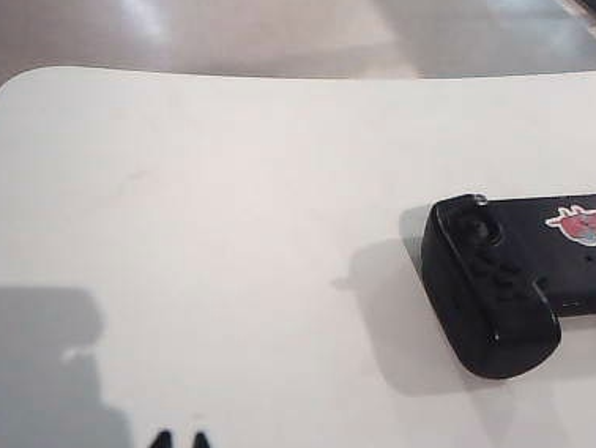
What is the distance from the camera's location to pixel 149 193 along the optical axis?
461mm

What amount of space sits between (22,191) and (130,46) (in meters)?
1.635

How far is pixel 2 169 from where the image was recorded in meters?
0.462

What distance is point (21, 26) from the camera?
2.011 meters

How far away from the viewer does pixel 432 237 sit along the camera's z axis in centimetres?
41.6

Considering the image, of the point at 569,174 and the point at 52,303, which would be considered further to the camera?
the point at 569,174

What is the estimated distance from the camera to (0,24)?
200.9 cm

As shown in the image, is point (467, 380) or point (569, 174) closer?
point (467, 380)

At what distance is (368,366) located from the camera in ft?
1.255

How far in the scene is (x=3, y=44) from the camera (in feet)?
6.323

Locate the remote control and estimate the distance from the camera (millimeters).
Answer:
(565, 272), 409 millimeters

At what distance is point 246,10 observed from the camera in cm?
221.5

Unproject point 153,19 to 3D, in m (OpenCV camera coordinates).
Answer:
(-0.436, -0.618, 2.107)

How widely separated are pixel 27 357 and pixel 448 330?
22.1 centimetres

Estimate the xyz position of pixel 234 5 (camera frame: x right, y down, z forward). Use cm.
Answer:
(-20.2, -69.5, 222.6)

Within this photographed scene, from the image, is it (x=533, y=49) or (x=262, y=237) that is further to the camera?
(x=533, y=49)

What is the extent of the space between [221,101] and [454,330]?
25.9 cm

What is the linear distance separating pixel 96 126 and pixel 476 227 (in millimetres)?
273
